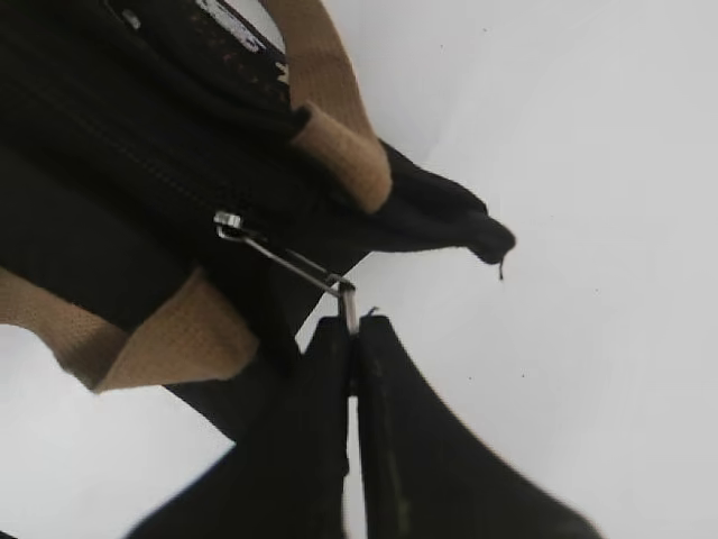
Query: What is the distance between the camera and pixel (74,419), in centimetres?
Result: 29.3
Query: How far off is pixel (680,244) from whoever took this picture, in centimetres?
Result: 35.3
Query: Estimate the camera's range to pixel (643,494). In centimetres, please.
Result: 37.8
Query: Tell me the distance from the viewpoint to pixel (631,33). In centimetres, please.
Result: 32.3
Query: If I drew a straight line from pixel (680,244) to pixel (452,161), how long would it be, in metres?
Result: 0.163
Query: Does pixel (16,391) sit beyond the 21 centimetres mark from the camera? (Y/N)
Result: Y
